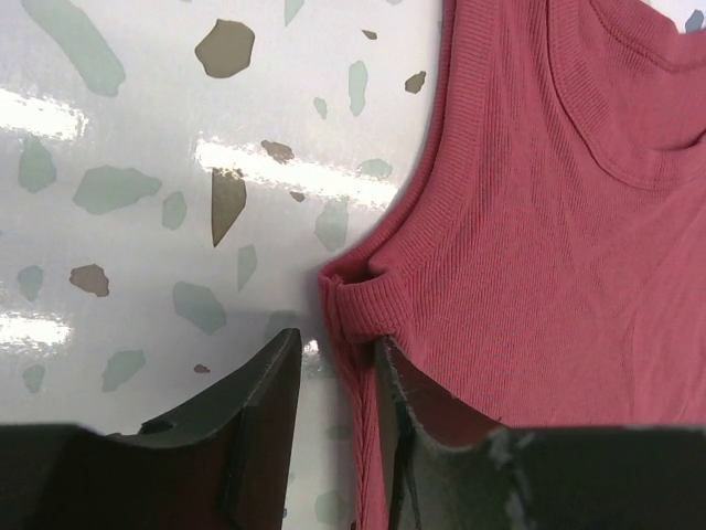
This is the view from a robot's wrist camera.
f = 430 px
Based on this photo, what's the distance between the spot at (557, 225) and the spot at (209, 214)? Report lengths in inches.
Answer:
It's about 6.1 in.
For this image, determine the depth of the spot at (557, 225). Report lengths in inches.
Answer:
Approximately 7.9 in.
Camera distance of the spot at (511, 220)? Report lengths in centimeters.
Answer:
About 18.9 cm.
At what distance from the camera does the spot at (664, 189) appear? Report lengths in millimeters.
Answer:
232 mm from the camera.
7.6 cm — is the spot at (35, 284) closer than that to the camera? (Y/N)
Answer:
N
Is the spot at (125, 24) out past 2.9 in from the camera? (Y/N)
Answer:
Y
